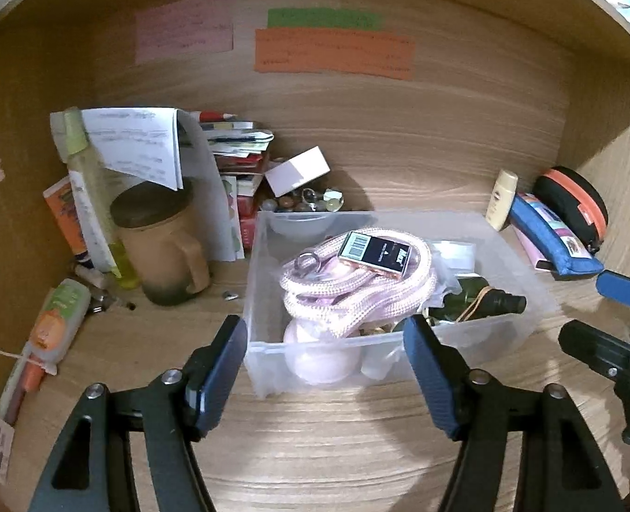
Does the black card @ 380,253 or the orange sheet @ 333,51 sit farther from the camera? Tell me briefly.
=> The orange sheet, I'd say.
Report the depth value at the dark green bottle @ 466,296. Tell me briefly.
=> 7.9 inches.
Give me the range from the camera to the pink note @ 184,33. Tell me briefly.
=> Estimated at 10.3 inches.
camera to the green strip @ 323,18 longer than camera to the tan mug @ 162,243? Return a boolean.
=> True
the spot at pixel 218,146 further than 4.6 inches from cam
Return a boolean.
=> True
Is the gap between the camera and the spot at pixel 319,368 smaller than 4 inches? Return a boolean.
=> False
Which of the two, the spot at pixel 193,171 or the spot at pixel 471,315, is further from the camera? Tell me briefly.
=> The spot at pixel 193,171.
